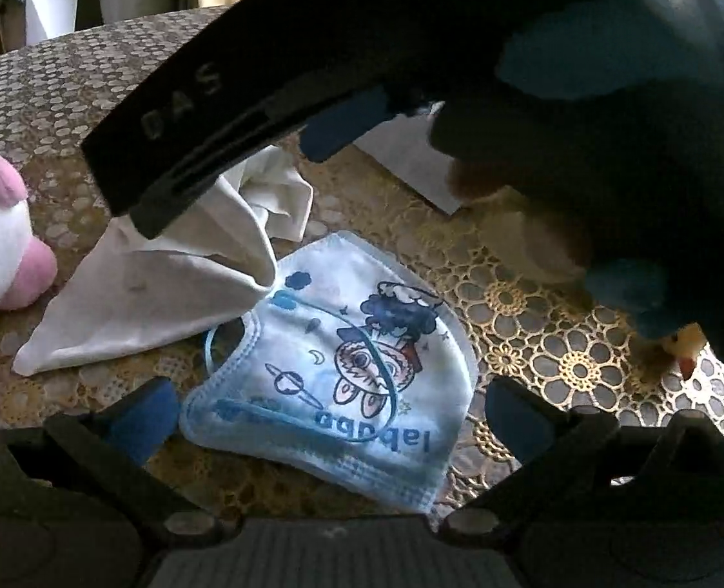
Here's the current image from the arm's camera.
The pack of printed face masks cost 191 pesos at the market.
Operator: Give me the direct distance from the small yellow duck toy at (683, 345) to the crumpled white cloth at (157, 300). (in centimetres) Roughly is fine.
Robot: 22 centimeters
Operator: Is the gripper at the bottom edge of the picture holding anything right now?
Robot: No, its jaws look open, with nothing clearly gripped between them.
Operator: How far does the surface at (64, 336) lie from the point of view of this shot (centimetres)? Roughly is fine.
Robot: 16 centimeters
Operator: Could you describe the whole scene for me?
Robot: A table with a lace-like floral covering holds a light blue cartoon-printed face mask and a crumpled white cloth. Dark gripper parts with blue pads frame the bottom of the view, and another dark device marked DAS reaches in from above. A pink and white soft object peeks in at the left edge.
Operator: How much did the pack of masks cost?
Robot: 191 pesos
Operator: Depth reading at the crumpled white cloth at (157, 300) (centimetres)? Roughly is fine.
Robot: 17 centimeters
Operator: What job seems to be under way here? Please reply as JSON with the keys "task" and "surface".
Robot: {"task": "handling or tidying items on a table", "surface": "table with a patterned covering"}
